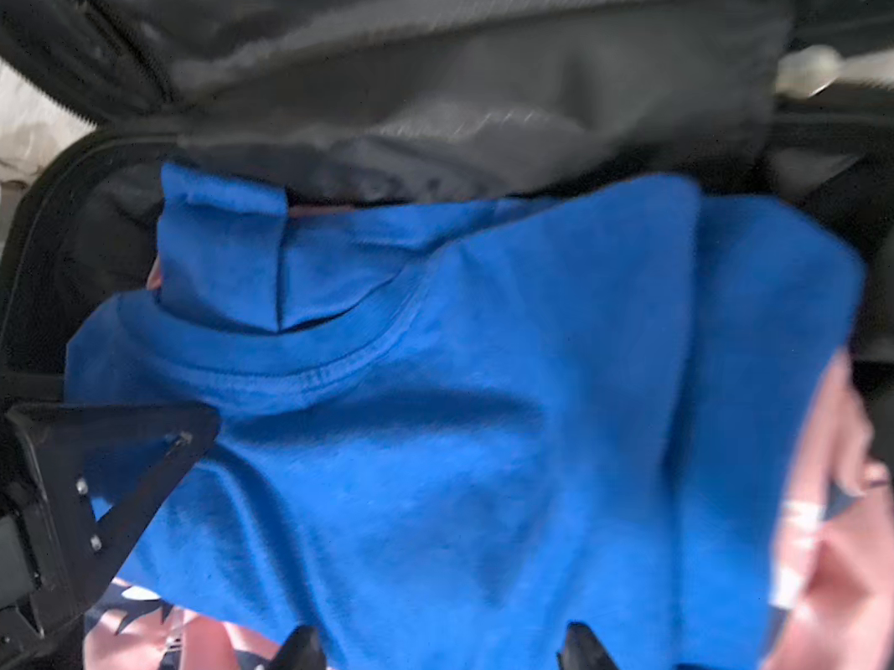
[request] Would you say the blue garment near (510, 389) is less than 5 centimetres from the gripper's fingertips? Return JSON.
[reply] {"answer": false}
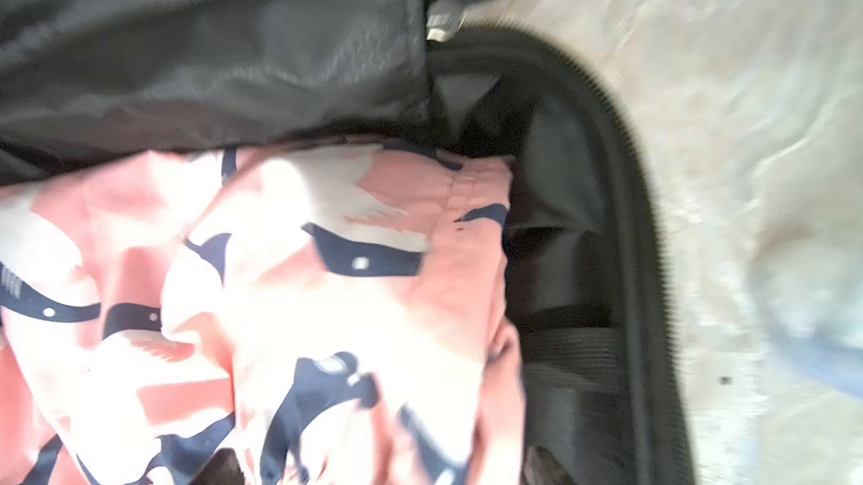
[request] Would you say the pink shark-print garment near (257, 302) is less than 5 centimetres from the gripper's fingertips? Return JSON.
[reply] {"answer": false}
